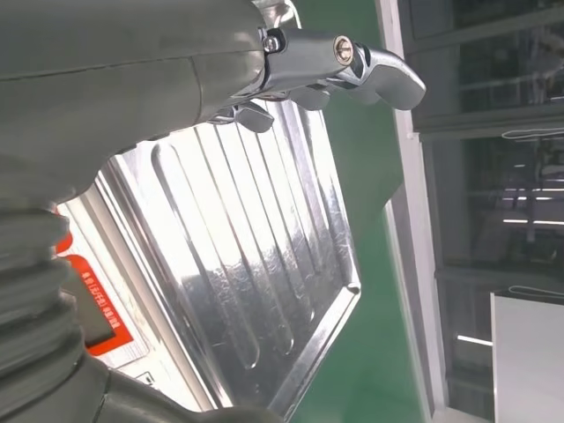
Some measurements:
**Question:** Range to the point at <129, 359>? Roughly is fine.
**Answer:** About 9 in from the camera.

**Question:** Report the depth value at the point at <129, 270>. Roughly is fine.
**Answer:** Depth: 8 in.

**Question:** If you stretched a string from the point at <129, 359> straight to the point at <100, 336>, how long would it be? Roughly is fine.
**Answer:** The distance is about 1 in.

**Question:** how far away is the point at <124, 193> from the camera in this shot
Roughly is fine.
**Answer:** Maybe 8 in.

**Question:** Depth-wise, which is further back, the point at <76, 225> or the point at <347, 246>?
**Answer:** My answer is the point at <347, 246>.

